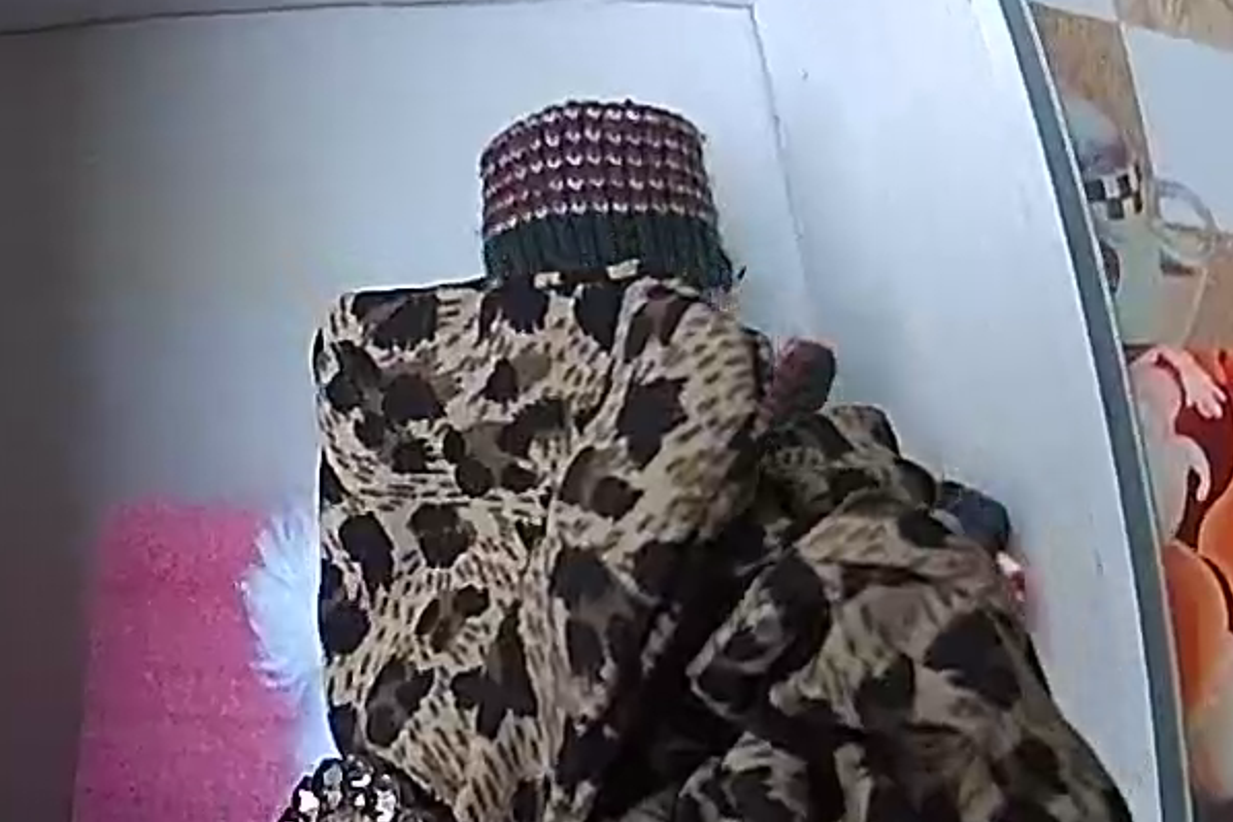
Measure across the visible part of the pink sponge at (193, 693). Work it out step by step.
True size ~ 3.6 cm
Endpoints: (85, 686), (287, 700)
Apparent size = sqrt((287 - 85)**2 + (700 - 686)**2) = 202 px
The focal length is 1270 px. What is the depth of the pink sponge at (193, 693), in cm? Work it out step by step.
Distance = focal length * true size / apparent size = 1270 * 3.6 / 202 = 22.6 cm
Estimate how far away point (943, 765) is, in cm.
9.4
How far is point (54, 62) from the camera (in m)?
0.256
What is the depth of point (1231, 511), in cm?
21.0
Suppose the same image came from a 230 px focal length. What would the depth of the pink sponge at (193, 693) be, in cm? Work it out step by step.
Distance = focal length * true size / apparent size = 230 * 3.6 / 202 = 4.1 cm
